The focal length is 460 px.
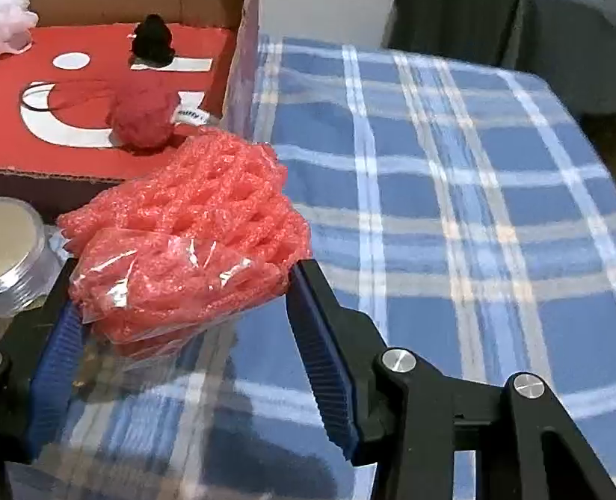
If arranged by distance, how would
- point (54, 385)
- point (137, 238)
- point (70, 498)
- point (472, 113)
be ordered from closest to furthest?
point (54, 385), point (137, 238), point (70, 498), point (472, 113)

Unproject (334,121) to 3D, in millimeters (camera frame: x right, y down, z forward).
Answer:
(19, -84, 301)

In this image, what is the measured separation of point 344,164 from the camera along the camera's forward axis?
274mm

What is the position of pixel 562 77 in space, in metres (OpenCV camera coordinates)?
(0.442, -0.248, 0.648)

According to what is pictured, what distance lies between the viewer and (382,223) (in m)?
0.25

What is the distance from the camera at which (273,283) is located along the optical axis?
4.37 inches

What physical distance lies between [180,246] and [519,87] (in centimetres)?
36.3

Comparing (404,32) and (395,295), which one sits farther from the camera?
(404,32)

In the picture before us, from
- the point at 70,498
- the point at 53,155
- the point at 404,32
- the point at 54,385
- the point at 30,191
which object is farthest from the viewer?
the point at 404,32

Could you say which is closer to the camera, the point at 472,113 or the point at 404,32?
the point at 472,113

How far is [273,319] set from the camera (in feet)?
0.66

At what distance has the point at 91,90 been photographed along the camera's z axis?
296 millimetres

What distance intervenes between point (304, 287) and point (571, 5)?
72.5 centimetres

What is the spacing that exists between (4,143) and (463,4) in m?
0.82

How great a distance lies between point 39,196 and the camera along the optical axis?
0.19 m

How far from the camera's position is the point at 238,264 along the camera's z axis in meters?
0.10

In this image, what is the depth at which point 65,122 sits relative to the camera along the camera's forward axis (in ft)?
0.87

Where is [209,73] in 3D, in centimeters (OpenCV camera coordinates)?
(-7.3, -13.5, 32.9)

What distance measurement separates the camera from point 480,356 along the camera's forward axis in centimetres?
19.8

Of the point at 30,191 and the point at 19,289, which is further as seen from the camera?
the point at 30,191

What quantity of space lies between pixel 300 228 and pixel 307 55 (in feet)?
0.96

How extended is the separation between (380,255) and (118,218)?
0.499 ft
